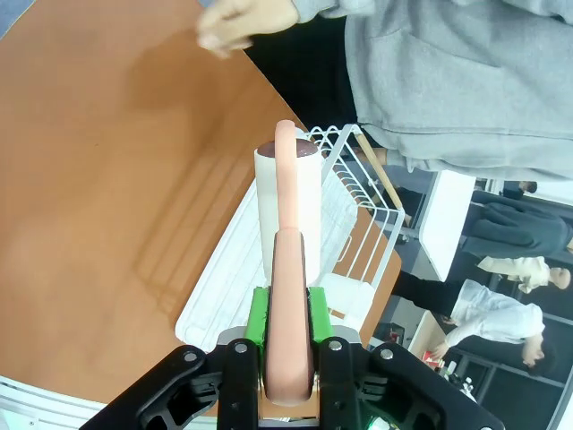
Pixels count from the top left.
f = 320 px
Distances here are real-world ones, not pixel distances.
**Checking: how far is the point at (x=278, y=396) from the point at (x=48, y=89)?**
39.1 cm

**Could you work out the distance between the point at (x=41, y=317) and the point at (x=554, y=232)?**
218.9 cm

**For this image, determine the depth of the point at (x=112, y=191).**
37.5 cm

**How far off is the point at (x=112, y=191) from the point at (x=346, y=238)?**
54.4 cm

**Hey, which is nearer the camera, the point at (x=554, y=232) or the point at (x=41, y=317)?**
the point at (x=41, y=317)

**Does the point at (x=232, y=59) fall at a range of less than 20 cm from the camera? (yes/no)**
no

